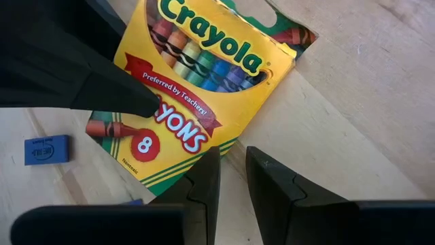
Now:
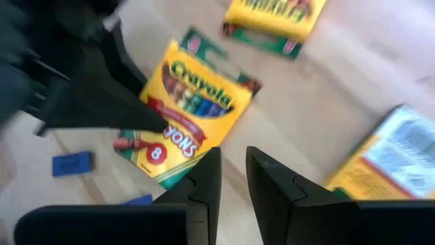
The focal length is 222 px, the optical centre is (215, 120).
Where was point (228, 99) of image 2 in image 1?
[257, 60]
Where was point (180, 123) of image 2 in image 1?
[179, 100]
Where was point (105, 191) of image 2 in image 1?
[85, 189]
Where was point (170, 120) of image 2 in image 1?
[164, 95]
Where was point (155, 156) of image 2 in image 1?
[144, 150]
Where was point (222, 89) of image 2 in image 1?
[247, 44]
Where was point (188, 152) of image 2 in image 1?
[191, 145]
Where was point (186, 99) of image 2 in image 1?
[188, 59]
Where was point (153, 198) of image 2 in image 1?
[145, 202]
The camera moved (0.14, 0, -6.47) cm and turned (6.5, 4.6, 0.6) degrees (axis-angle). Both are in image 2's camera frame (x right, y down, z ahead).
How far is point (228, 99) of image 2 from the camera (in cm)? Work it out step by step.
Match in image 1: (257, 60)
Lens distortion: small
With the camera's turn undone = (257, 60) rotated by (-6.5, -4.6, -0.6) degrees = (238, 87)
Disparity in y = 87 - 99 = -12 px
Pixels from centre = 87 - 120 = -33 px
Depth = (focal length * move down - pixels from centre * move ahead) / disparity = (222 * 0 - (-33) * (-6.47)) / (-12) = (0 - 213.51) / (-12) = -213.51 / (-12) = 17.8 cm
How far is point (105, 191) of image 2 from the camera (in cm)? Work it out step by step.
Match in image 1: (85, 189)
Lens distortion: small
With the camera's turn undone = (85, 189) rotated by (-6.5, -4.6, -0.6) degrees = (54, 224)
Disparity in x = 54 - 105 = -51 px
Pixels from centre = 54 - 215 = -161 px
Depth = (focal length * move right - pixels from centre * move ahead) / disparity = (222 * 0.14 - (-161) * (-6.47)) / (-51) = (31.08 - 1041.67) / (-51) = -1010.59 / (-51) = 19.8 cm
